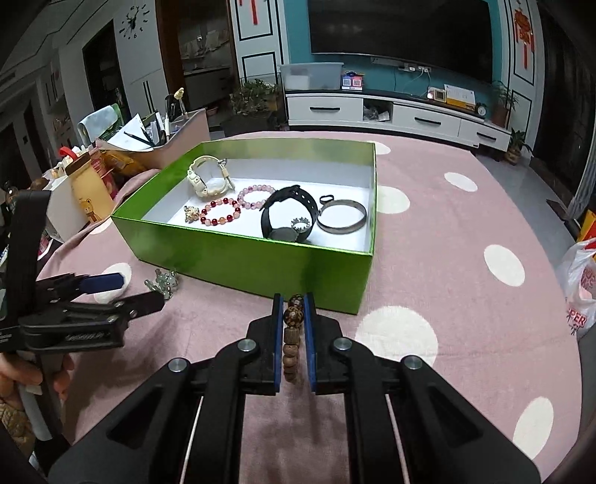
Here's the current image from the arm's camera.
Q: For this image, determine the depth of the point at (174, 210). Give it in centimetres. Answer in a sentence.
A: From the lens, the point at (174, 210) is about 30.7cm away.
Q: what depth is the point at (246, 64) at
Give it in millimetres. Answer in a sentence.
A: The range from the camera to the point at (246, 64) is 1608mm.
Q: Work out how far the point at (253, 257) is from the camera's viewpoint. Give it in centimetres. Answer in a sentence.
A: From where the picture was taken, the point at (253, 257) is about 16.2cm away.
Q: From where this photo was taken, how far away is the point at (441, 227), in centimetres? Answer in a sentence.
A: From where the picture was taken, the point at (441, 227) is about 24.8cm away.
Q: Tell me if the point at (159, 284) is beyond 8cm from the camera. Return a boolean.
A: true
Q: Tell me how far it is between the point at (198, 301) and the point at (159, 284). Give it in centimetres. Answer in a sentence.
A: Between the point at (198, 301) and the point at (159, 284), the distance is 5.3cm.
